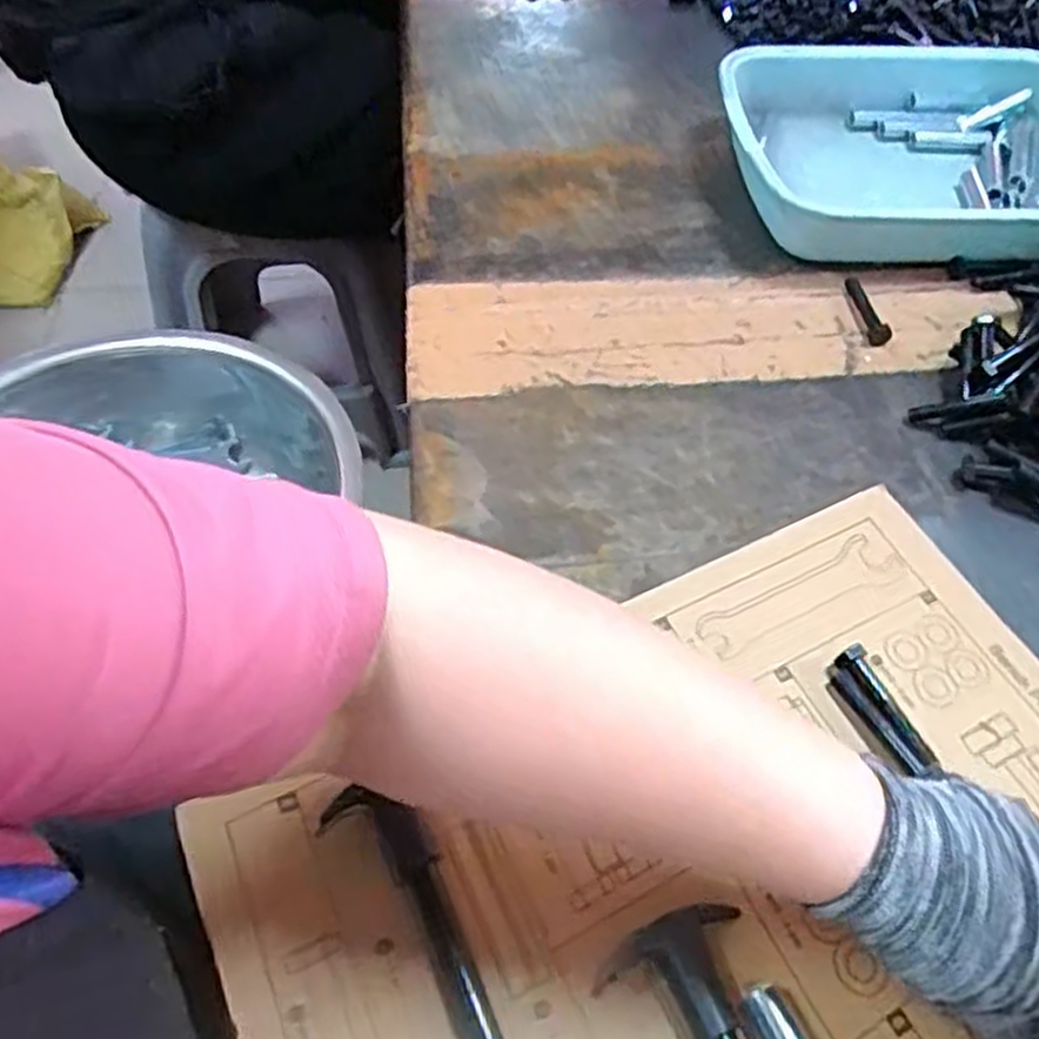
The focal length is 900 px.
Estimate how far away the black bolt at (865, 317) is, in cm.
61.4
